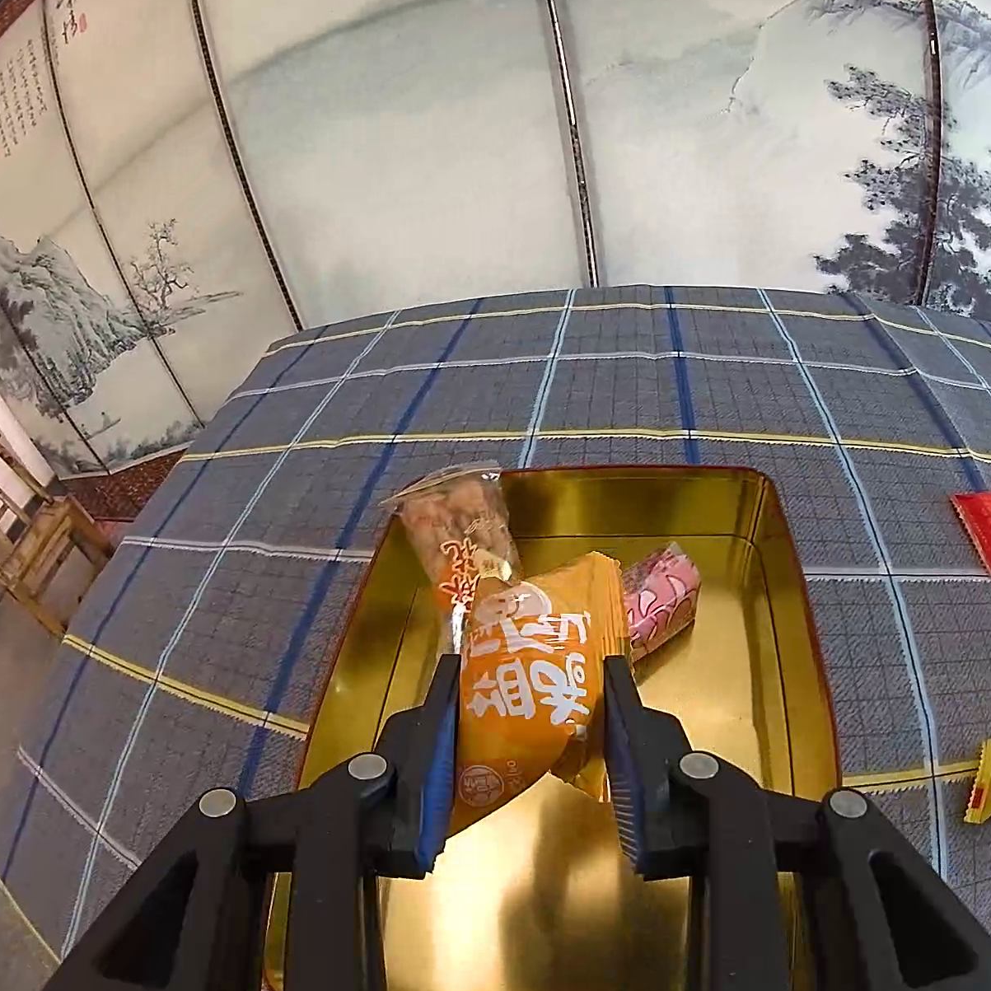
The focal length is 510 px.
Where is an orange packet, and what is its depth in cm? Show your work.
Location: (539, 637)
Edges: (460, 688), (601, 698)
Size in the image = sqrt((601 - 460)**2 + (698 - 688)**2) = 141 px
Physical size ~ 2.8 cm
Depth = focal length * physical size / size in the image = 510 * 2.8 / 141 = 10.1 cm
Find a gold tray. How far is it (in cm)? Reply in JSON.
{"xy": [530, 941], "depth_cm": 14.5}
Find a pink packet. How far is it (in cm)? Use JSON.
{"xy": [659, 589], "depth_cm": 20.2}
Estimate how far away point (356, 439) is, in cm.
37.3
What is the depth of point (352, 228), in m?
0.61
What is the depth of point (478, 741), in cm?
9.1
